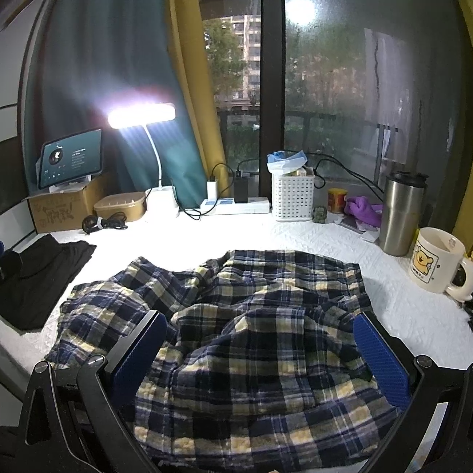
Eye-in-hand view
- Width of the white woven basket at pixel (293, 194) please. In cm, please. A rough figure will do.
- 10 cm or so.
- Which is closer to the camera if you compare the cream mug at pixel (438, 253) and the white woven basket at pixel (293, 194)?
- Should be the cream mug.
